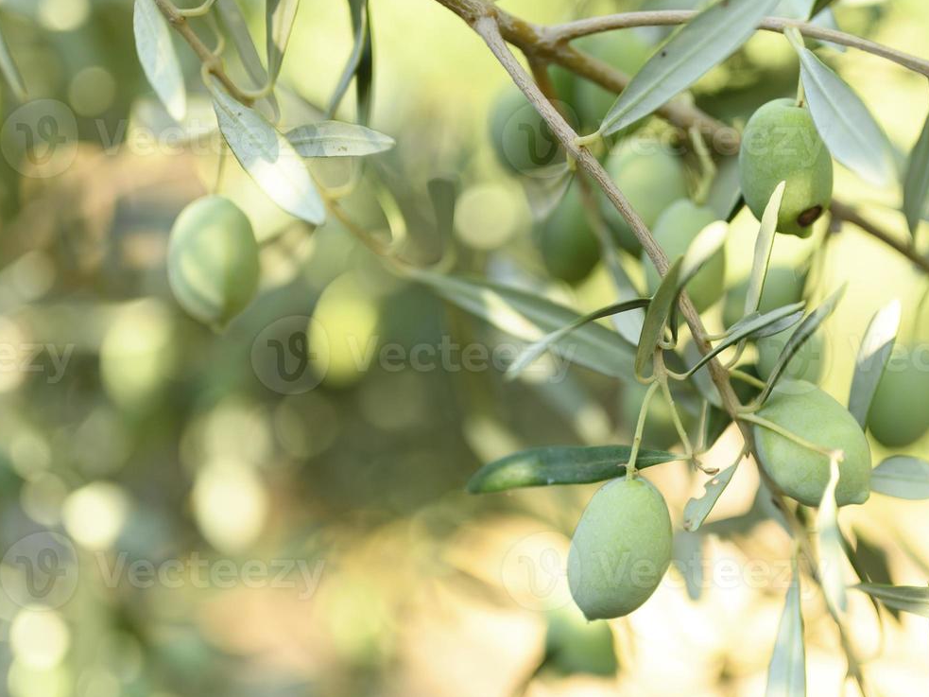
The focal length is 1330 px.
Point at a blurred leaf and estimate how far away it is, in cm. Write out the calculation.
Pixel: (535, 321)
Edge pixels: (406, 270), (632, 362)
Span in pixels = sqrt((632 - 406)**2 + (362 - 270)**2) = 244 px
Actual span ~ 4.5 cm
Distance from the camera = focal length * actual span / span in pixels = 1330 * 4.5 / 244 = 24.5 cm
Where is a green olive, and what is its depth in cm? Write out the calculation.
Pixel: (620, 548)
Edge pixels: (595, 618), (642, 479)
Span in pixels = sqrt((642 - 595)**2 + (618 - 479)**2) = 147 px
Actual span ~ 2.1 cm
Distance from the camera = focal length * actual span / span in pixels = 1330 * 2.1 / 147 = 19.0 cm
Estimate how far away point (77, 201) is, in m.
0.36
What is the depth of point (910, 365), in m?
0.26
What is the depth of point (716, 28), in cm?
19.4
